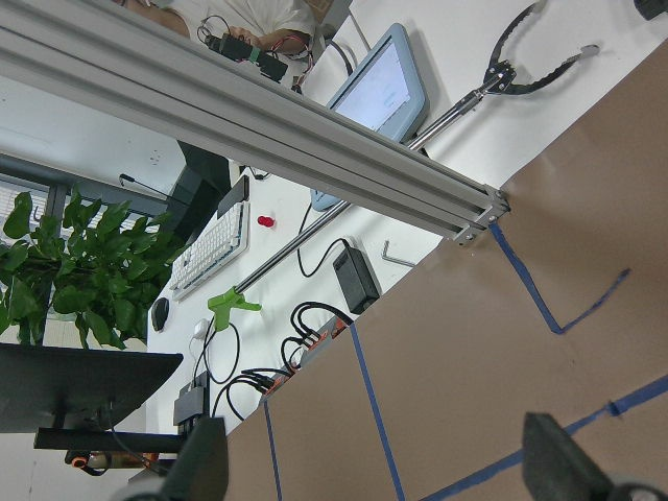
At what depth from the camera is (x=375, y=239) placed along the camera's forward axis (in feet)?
2.56

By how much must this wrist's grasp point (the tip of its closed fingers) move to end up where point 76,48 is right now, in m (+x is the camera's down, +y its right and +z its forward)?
(-0.175, -0.162, 0.120)

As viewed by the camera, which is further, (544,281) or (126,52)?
(544,281)

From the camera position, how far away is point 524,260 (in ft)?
1.55

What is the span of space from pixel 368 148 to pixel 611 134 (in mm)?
224

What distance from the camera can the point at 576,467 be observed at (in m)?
0.11

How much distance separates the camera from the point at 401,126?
28.99 inches

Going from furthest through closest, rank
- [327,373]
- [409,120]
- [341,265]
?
[341,265] → [409,120] → [327,373]

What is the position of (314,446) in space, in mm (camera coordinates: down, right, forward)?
(268, -29, 665)

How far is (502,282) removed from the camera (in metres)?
0.49

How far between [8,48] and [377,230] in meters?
0.57

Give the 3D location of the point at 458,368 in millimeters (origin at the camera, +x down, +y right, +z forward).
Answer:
(123, 128, 506)

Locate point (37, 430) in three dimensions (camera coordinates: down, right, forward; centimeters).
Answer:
(39.3, -65.3, 105.4)

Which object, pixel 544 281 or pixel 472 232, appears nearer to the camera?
pixel 544 281

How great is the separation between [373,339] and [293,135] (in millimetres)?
334

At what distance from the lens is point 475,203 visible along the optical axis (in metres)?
0.48

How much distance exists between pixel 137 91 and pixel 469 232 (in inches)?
13.42

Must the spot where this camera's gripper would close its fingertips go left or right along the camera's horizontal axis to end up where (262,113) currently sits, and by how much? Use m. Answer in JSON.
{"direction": "left", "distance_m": 0.064}

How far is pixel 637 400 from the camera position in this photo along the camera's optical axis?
369 millimetres

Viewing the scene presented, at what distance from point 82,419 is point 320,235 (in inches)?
26.04

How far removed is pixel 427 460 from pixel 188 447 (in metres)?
0.44

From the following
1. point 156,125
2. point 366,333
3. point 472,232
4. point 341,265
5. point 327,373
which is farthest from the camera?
point 341,265

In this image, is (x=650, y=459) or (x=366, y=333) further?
(x=366, y=333)

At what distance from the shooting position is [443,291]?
0.55 meters

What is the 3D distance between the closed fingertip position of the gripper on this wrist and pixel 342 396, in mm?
500

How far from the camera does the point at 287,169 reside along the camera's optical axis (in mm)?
388

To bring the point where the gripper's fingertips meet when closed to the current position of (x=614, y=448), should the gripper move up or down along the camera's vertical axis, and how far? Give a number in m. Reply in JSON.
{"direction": "down", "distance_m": 0.095}
